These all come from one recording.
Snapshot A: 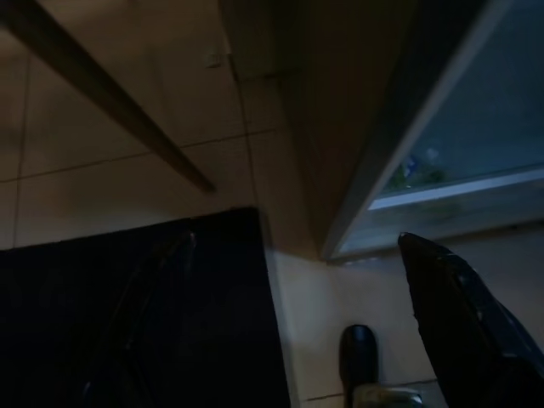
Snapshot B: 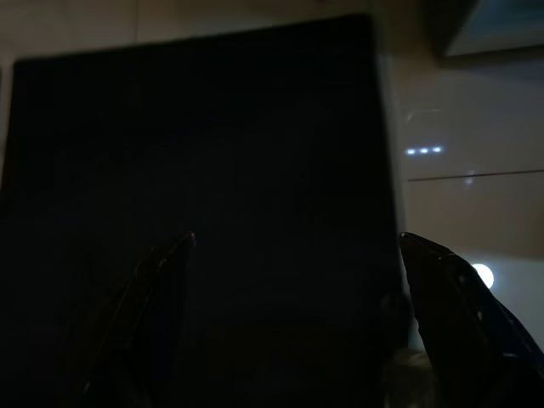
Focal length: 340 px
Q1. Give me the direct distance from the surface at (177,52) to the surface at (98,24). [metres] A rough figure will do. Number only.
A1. 0.23

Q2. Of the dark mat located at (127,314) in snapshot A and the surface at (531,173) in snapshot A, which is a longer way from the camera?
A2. surface at (531,173) in snapshot A

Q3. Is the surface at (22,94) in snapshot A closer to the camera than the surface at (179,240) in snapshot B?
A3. no

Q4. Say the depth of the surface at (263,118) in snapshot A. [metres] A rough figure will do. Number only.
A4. 0.80

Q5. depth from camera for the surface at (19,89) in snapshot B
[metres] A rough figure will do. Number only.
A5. 0.86

